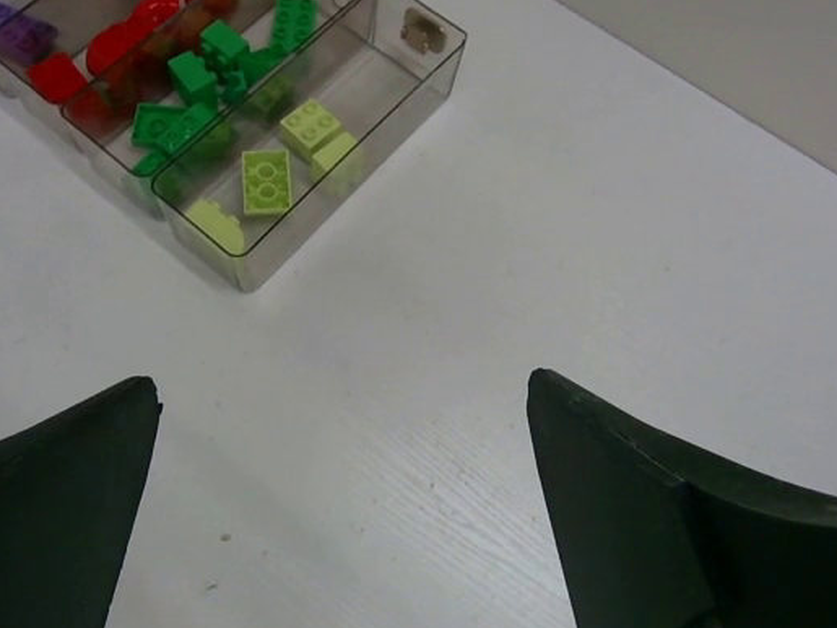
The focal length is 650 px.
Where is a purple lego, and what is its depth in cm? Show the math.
Location: (26, 38)
Edge pixels: (0, 28), (49, 51)
Apparent span = √((49 − 0)² + (51 − 28)²) = 54 px
Real span ≈ 3.6 cm
Depth = focal length × real span / apparent span = 650 × 3.6 / 54 = 43.3 cm
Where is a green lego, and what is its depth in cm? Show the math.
Location: (265, 168)
Edge pixels: (242, 183), (290, 183)
Apparent span = 290 − 242 = 48 px
Real span ≈ 3.2 cm
Depth = focal length × real span / apparent span = 650 × 3.2 / 48 = 43.3 cm
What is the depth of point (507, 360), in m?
0.424
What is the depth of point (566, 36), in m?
0.525
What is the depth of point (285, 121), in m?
0.453
